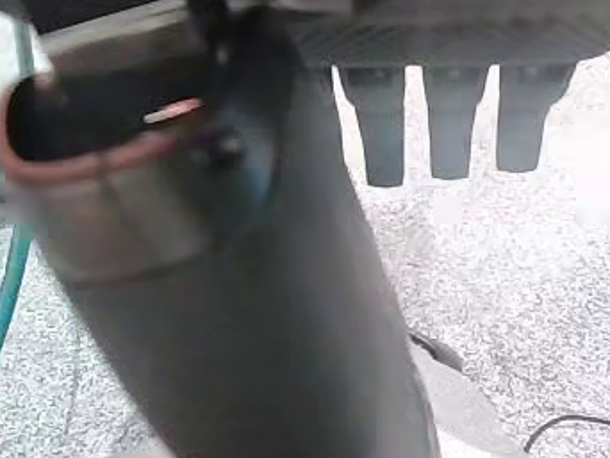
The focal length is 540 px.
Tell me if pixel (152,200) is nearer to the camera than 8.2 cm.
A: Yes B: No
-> A
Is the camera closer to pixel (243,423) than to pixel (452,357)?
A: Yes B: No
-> A
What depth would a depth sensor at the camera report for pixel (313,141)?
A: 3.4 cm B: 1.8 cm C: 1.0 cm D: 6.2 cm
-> D
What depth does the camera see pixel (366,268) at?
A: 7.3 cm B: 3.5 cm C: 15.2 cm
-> A
